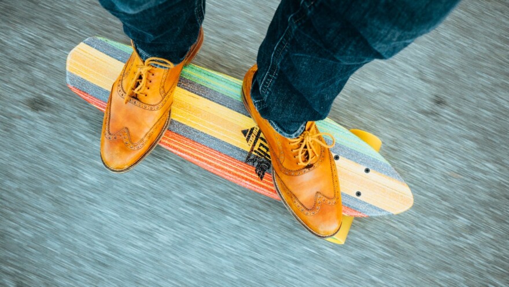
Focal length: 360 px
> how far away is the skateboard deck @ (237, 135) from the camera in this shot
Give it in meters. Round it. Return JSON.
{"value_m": 0.61}
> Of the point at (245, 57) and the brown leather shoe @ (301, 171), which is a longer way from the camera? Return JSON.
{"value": "point at (245, 57)"}
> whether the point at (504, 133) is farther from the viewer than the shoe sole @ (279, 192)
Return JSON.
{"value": true}
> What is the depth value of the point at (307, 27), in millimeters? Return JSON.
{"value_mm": 370}
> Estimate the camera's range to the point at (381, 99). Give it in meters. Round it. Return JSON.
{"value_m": 0.69}
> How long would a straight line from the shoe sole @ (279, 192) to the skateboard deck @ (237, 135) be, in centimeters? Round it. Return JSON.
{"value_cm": 12}
